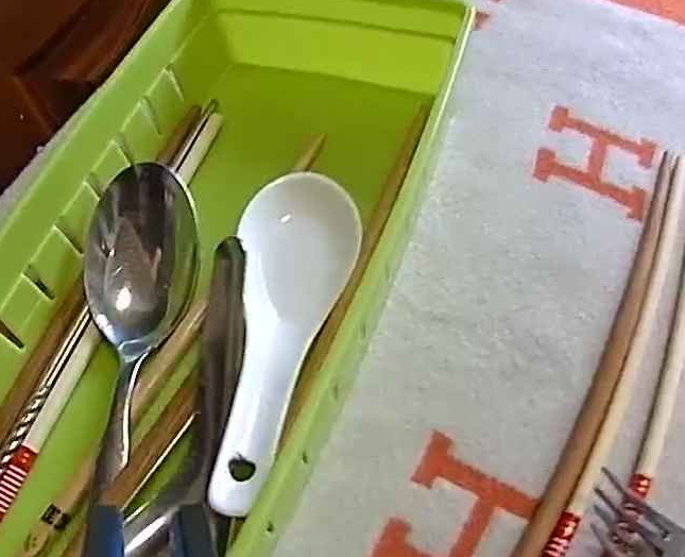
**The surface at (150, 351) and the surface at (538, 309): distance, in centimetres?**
13cm.

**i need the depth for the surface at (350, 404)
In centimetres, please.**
19cm.

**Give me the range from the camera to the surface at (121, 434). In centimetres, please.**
18cm.

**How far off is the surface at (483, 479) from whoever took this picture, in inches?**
7in.

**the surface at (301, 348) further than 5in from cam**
Yes.

